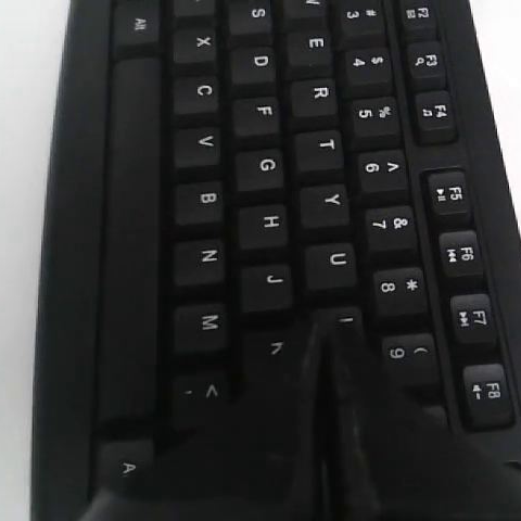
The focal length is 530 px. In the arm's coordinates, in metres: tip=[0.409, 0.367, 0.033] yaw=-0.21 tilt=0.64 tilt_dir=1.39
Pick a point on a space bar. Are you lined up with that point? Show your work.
Space bar: pixel (130, 261)
Going straight down, the gripper lands at: (322, 389)
Offset right in the picture ≈ -0.057 m
Offset up in the picture ≈ 0.036 m
Picture right, in the arm's axes = (cos(yaw), sin(yaw)) = (cos(-0.21), sin(-0.21)) = (0.978, -0.208)
Picture up, in the arm's axes = (-sin(yaw), cos(yaw)) = (0.208, 0.978)
Move = offset right × picture right + offset up × picture up = -0.057 × (0.978, -0.208) + 0.036 × (0.208, 0.978) = (-0.048, 0.047) m
New position = tip + move = (0.409, 0.367) + (-0.048, 0.047) = (0.361, 0.414) m
Length of the move = √((-0.048)² + 0.047²) = 0.067 m
Lined up (within 0.02 m)? 0.067 ≥ 0.02, so no
